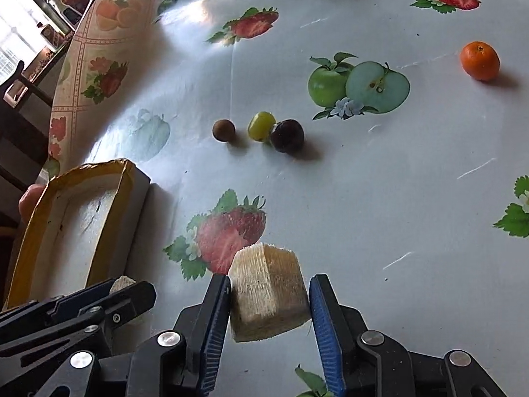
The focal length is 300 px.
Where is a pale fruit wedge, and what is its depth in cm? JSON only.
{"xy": [268, 291], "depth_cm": 10.9}
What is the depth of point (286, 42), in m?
0.291
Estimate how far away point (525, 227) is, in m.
0.132
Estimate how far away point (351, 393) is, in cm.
6.5
